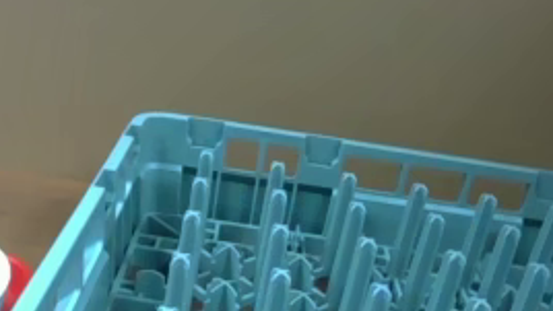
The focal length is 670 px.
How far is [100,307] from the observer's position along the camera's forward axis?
1.273 feet

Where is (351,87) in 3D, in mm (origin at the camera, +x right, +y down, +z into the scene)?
(66, -60, 609)

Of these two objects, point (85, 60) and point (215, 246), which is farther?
point (85, 60)

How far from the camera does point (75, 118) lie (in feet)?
2.022

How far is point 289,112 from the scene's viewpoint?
61.6 cm

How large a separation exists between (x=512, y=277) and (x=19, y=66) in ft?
1.507

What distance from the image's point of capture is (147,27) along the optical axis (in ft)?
1.938

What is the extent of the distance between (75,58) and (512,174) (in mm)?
386

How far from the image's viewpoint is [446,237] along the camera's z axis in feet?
1.750

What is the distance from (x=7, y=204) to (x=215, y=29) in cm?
23.5

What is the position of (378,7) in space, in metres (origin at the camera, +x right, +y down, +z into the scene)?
(0.086, -0.125, 0.587)

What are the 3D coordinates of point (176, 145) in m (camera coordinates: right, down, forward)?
(-0.080, -0.008, 0.532)

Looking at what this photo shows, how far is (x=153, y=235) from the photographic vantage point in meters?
0.501

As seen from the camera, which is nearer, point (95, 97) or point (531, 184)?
point (531, 184)

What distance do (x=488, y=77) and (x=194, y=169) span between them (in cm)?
27.2

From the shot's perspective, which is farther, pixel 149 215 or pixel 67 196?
pixel 67 196

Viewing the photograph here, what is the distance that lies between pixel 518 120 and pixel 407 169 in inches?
5.61

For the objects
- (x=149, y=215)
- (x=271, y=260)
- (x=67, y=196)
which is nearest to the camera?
(x=271, y=260)

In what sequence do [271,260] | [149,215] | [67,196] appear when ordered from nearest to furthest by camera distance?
1. [271,260]
2. [149,215]
3. [67,196]

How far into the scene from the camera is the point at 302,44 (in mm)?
596

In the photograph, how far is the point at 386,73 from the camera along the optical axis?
0.605 metres

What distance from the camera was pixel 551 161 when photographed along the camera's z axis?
24.88 inches

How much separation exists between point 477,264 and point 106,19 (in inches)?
14.76
